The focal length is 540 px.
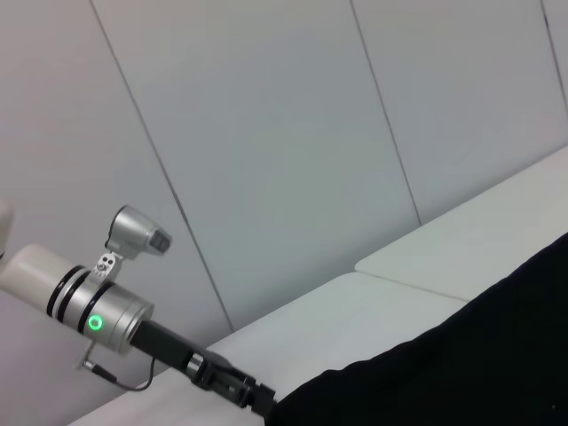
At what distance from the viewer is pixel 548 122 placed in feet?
3.49

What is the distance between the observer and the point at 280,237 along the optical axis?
882mm

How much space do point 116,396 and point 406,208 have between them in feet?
1.87

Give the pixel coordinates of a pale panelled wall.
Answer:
[267, 132]

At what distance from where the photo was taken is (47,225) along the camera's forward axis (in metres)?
0.74

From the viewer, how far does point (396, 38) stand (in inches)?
36.01

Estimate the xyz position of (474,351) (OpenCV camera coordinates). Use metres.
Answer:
(0.181, 0.133, 0.530)

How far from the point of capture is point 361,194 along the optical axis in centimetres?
93.2

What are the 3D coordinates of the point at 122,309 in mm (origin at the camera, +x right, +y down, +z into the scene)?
(-151, 86, 492)

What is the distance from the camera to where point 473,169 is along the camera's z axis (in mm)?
1016

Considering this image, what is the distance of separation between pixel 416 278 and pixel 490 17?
53.4cm

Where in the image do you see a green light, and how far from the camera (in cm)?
[95,324], 48.8 cm

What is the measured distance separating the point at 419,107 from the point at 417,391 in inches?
23.00

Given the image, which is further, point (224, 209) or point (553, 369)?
point (224, 209)

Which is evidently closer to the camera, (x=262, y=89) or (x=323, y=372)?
(x=323, y=372)

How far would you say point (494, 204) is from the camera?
35.71 inches

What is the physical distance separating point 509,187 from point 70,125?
0.73 meters

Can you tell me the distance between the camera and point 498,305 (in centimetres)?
59.4

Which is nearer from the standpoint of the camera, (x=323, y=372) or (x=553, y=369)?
(x=553, y=369)

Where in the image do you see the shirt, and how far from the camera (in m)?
(462,373), 0.504 m
